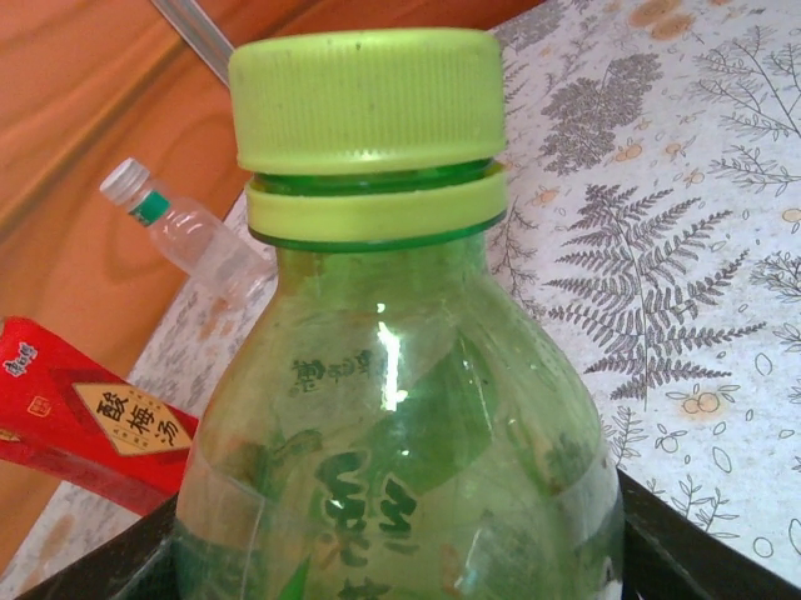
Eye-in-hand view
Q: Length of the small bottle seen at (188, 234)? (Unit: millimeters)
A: 162 mm
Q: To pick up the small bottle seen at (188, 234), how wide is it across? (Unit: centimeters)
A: 5.7 cm
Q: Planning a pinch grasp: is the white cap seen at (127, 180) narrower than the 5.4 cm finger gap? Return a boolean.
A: true
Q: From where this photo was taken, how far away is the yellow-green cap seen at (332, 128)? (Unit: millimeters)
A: 52 mm
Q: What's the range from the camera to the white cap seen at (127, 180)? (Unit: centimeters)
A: 40.9 cm
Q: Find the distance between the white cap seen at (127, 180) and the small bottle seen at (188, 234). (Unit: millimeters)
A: 65 mm
